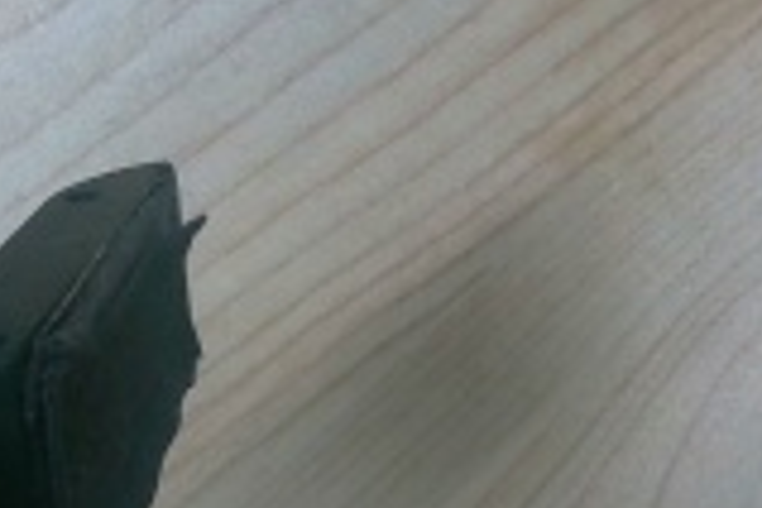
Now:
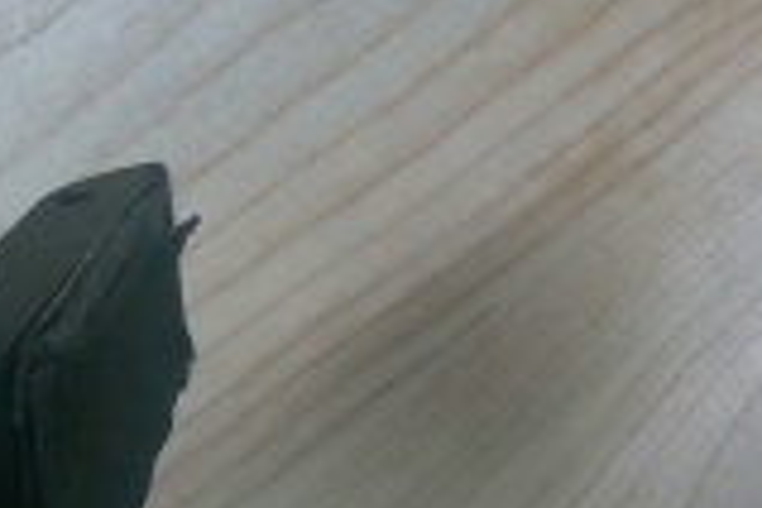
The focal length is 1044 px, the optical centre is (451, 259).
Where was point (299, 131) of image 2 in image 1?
[303, 102]
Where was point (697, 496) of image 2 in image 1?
[683, 450]
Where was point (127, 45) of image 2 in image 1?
[140, 22]
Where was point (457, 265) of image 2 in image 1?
[453, 229]
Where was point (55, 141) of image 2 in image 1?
[72, 112]
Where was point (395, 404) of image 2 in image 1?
[394, 362]
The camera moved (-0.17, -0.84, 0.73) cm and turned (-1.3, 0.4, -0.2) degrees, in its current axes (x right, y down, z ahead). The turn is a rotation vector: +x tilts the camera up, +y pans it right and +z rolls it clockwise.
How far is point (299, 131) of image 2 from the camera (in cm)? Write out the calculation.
In image 1: (303, 102)
Lens distortion: small
Without the rotation = (303, 102) rotated by (1.3, -0.4, 0.2) degrees = (296, 77)
Disparity in y = 77 - 131 = -54 px
Pixels from centre = 77 - 259 = -182 px
Depth = (focal length × move down - pixels from centre × move ahead) / disparity = (1044 × (-0.84) - (-182) × 0.73) / (-54) = (-876.96 - (-132.86)) / (-54) = -744.1 / (-54) = 13.8 cm
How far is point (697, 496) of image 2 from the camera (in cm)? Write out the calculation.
In image 1: (683, 450)
Lens distortion: small
Without the rotation = (683, 450) rotated by (1.3, -0.4, 0.2) degrees = (674, 426)
Disparity in y = 426 - 496 = -70 px
Pixels from centre = 426 - 259 = 167 px
Depth = (focal length × move down - pixels from centre × move ahead) / disparity = (1044 × (-0.84) - 167 × 0.73) / (-70) = (-876.96 - 121.91) / (-70) = -998.87 / (-70) = 14.3 cm
